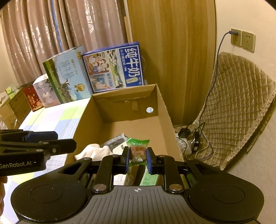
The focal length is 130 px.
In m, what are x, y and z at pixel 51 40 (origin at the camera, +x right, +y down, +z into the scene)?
(-1.034, -0.954, 1.087)

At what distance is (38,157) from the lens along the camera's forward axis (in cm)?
9.2

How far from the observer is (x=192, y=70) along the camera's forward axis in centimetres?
70.8

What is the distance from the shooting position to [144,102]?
0.424 metres

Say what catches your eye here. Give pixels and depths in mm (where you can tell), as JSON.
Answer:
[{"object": "cables", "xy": [207, 142]}, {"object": "green-wrapped candy", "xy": [137, 149], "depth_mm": 140}, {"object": "quilted beige chair cover", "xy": [241, 103], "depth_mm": 431}, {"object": "wood panel", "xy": [172, 51], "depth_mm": 625}]

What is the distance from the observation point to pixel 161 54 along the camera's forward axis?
0.635 meters

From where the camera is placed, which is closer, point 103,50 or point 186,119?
point 103,50

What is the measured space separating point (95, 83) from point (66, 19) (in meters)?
1.165

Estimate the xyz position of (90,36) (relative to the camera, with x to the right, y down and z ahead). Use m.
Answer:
(-0.523, -0.919, 1.152)

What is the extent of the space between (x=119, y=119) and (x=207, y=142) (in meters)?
0.574

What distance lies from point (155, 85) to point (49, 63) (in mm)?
526

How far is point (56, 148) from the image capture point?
13.6 cm

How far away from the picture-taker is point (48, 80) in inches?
21.36

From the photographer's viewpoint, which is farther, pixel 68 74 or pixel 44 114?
pixel 44 114

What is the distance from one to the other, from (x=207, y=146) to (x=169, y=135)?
0.548 m

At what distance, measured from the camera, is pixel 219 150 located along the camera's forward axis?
614mm

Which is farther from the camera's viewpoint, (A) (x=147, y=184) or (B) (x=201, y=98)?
(B) (x=201, y=98)

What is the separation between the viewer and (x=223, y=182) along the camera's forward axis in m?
0.052
